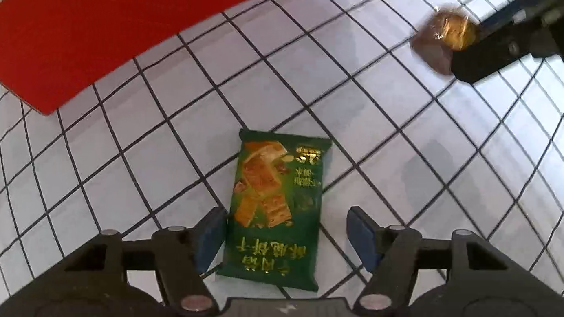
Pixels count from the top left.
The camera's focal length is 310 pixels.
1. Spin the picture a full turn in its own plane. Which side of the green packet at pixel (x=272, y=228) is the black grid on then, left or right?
left
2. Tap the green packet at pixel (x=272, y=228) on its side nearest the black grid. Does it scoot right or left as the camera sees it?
right
